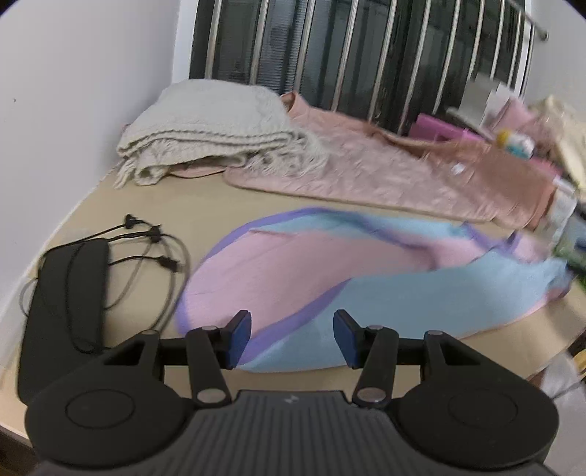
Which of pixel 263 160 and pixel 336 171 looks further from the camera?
pixel 336 171

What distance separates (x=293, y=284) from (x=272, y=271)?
24mm

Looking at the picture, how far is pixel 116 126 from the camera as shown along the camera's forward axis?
37.5cm

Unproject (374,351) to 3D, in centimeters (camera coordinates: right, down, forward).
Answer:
(2.6, 3.3, 8.0)

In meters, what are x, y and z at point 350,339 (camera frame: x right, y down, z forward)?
(0.023, 0.036, 0.103)

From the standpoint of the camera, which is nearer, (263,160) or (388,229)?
(388,229)

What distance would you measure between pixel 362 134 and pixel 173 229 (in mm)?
728

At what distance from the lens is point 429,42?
0.683 m

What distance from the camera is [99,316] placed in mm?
152

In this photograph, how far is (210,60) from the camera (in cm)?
62.9

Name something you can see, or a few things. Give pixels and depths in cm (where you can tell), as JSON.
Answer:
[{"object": "pink quilted cloth", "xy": [366, 168], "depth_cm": 51.5}, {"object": "folded cream blanket", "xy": [208, 128], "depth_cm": 36.9}, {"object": "tan tabletop", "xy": [154, 205], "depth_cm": 31.3}, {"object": "black pouch", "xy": [66, 293], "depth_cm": 15.7}, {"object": "barred window", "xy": [366, 55]}]

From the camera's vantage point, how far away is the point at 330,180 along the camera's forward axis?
1.382 ft

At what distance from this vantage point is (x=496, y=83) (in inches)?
24.34

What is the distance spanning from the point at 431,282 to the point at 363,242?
9.1cm

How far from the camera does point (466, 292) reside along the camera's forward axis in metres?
0.249

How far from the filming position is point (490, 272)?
0.921 ft

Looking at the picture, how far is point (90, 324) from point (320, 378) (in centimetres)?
16.2

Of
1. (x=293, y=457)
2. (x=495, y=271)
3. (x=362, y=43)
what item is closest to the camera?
(x=293, y=457)
